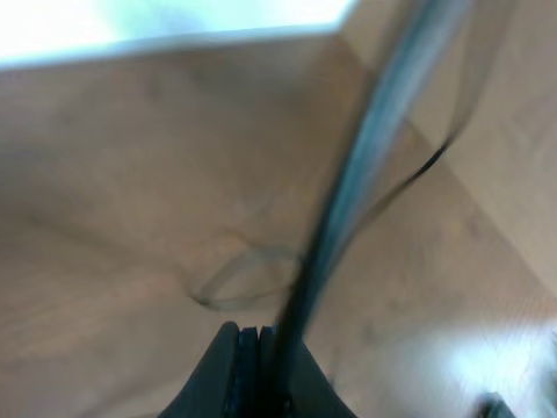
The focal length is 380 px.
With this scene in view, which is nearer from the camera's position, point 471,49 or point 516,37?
point 516,37

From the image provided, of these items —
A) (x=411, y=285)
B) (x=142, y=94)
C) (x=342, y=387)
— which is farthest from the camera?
(x=411, y=285)

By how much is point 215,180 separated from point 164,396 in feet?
0.903

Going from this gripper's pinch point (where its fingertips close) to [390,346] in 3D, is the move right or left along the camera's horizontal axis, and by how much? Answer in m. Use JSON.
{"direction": "right", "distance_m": 0.162}

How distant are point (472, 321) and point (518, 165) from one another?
33.0 centimetres

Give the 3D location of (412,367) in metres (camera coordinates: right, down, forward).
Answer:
(0.188, 0.223, 0.539)

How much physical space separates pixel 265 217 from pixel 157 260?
0.551ft

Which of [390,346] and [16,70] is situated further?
[390,346]

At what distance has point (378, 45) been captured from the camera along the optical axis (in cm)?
85.7

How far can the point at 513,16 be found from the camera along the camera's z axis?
679mm

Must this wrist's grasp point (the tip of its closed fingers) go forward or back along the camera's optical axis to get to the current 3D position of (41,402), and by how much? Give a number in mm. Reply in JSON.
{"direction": "forward", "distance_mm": 220}

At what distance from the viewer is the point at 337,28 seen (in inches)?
35.74

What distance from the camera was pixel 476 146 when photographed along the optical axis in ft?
2.624

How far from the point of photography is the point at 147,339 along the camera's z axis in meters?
0.382

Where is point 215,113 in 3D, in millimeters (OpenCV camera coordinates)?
(-99, -149, 582)

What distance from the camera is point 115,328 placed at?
1.221 feet

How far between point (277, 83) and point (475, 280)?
51.2 cm

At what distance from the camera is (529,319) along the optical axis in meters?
0.733

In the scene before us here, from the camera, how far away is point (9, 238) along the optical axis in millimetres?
361

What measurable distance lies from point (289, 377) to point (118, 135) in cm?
47.9

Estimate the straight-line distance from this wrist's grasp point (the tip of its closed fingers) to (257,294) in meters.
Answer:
0.385

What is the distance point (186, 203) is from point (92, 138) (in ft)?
0.463

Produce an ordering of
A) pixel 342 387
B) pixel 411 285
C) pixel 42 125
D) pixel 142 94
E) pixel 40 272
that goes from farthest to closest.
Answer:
pixel 411 285 → pixel 142 94 → pixel 342 387 → pixel 42 125 → pixel 40 272

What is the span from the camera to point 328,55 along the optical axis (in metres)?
0.832

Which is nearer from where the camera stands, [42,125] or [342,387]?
[42,125]

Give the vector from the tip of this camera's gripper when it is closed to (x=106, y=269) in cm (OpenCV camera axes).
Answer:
(-17.9, 3.2, 29.8)

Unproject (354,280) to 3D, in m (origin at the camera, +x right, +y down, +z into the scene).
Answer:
(0.111, 0.105, 0.562)
